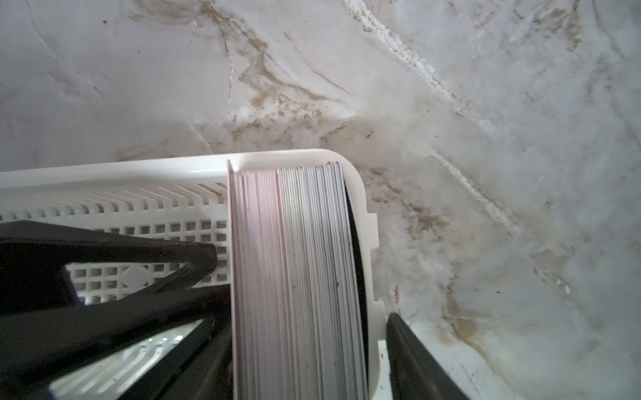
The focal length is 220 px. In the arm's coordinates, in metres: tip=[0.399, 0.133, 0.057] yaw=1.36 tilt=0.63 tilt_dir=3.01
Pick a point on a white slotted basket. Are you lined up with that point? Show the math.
White slotted basket: pixel (81, 202)
Spot straight below the gripper: (317, 327)
Gap right in the picture ~ -0.131 m
Gap up in the picture ~ 0.052 m
Picture right, in the arm's axes = (cos(yaw), sin(yaw)) = (cos(1.36), sin(1.36)) = (0.209, 0.978)
Picture up, in the arm's axes = (-sin(yaw), cos(yaw)) = (-0.978, 0.209)
Move = gap right * picture right + gap up * picture up = -0.131 * (0.209, 0.978) + 0.052 * (-0.978, 0.209) = (-0.078, -0.117) m
Goal = tip + move = (0.399, 0.133) + (-0.078, -0.117) = (0.321, 0.016) m
Distance to move = sqrt((-0.078)**2 + (-0.117)**2) = 0.141 m
Lined up (within 0.02 m)? 0.141 >= 0.02, so no
